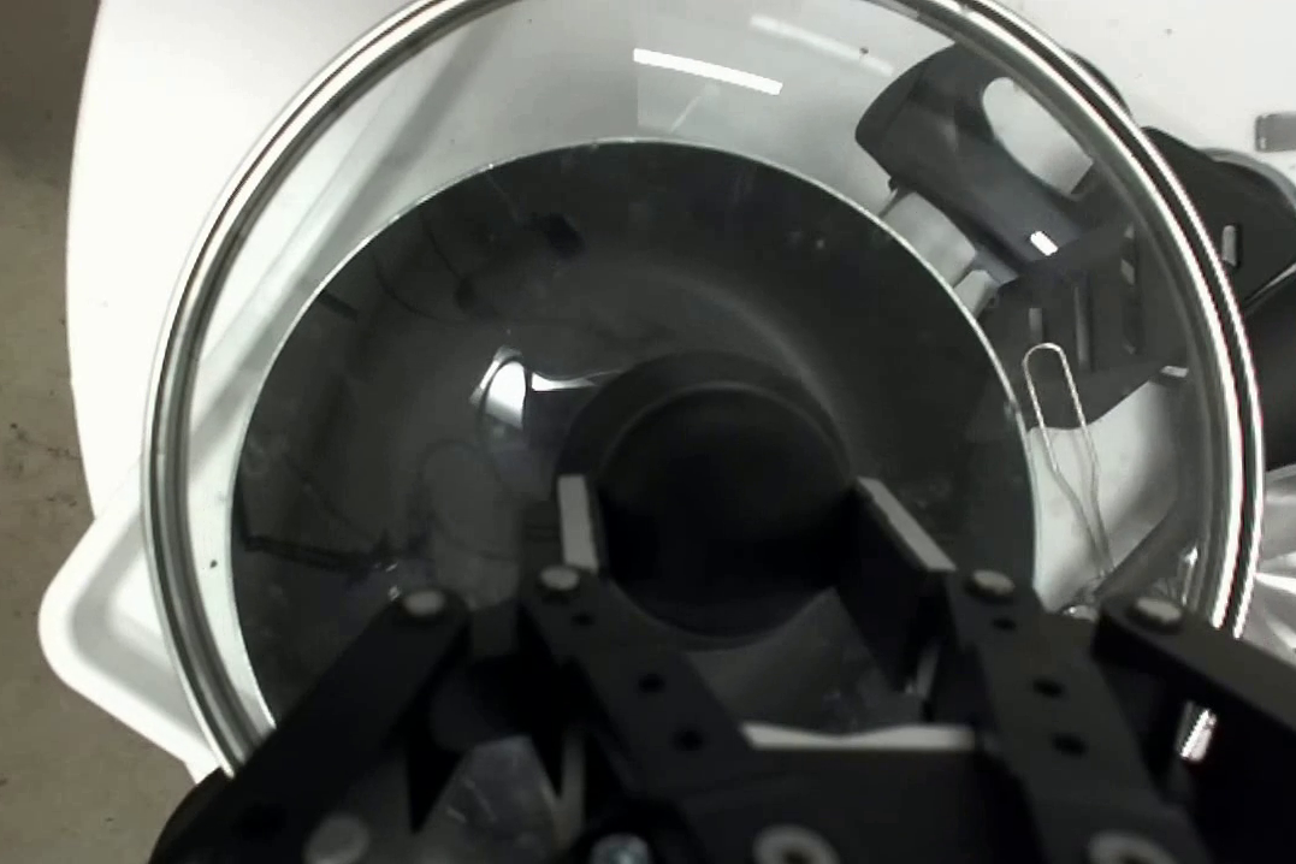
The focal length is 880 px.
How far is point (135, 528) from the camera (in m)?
0.360
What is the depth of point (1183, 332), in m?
0.196
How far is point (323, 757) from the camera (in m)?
0.090
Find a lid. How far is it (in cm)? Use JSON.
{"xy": [714, 254], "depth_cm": 20.6}
